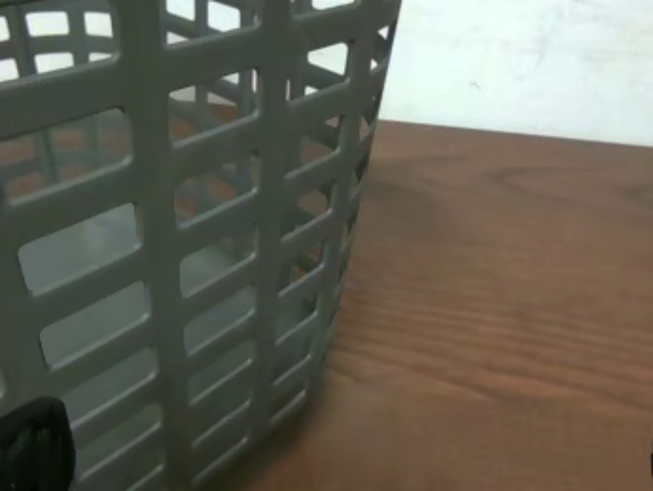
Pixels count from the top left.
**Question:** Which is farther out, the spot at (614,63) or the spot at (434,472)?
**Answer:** The spot at (614,63).

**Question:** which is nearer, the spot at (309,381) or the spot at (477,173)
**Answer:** The spot at (309,381).

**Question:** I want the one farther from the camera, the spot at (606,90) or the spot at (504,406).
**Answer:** The spot at (606,90).

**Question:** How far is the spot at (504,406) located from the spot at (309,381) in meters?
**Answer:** About 0.105 meters.

